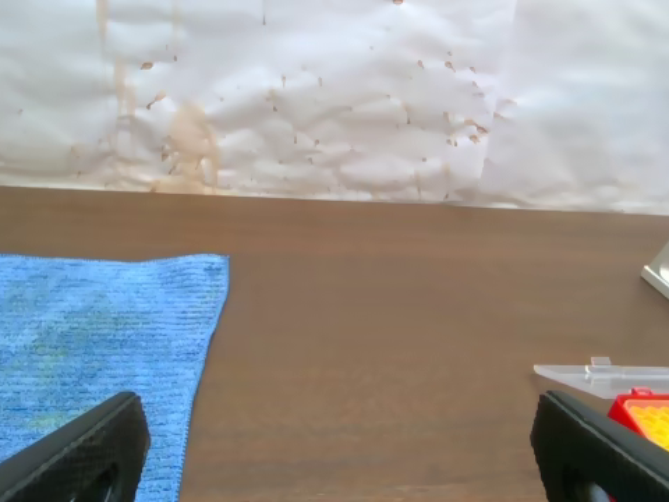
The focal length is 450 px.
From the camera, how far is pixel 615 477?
0.067 m

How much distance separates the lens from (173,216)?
1.772 ft

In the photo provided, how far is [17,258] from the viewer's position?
427mm

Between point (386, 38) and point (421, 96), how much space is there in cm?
8.3

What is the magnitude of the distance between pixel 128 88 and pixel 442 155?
1.330 feet

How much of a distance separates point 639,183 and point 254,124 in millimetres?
553

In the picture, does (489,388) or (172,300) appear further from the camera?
(172,300)

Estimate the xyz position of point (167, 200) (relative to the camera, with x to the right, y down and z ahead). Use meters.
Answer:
(-0.214, -0.065, 0.578)

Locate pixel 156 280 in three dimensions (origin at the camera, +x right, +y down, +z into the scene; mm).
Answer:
(-164, 28, 414)

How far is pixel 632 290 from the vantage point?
480 millimetres

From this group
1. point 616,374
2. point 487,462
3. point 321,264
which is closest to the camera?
point 487,462

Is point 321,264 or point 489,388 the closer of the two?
point 489,388

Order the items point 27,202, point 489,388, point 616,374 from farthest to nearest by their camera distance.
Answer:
point 27,202, point 616,374, point 489,388

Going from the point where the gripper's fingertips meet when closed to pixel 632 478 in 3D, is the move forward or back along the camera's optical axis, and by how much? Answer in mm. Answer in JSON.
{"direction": "back", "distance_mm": 32}

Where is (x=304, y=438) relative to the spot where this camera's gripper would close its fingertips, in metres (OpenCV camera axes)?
(-0.018, 0.084, 0.191)

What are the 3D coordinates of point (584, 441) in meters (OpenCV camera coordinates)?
(0.042, 0.032, 0.075)

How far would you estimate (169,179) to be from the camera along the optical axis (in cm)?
59.5

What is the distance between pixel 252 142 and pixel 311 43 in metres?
0.140

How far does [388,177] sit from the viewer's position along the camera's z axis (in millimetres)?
620

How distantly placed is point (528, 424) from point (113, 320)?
32.5cm

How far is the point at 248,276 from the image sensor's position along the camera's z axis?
44.2 cm

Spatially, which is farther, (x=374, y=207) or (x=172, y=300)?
(x=374, y=207)

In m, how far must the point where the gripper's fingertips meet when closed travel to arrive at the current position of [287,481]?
0.193

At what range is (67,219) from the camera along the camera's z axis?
509mm

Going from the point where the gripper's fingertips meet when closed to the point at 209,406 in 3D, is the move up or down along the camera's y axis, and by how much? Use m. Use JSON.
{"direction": "down", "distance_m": 0.069}

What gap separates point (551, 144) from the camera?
617 millimetres

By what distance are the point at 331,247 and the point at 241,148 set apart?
191mm
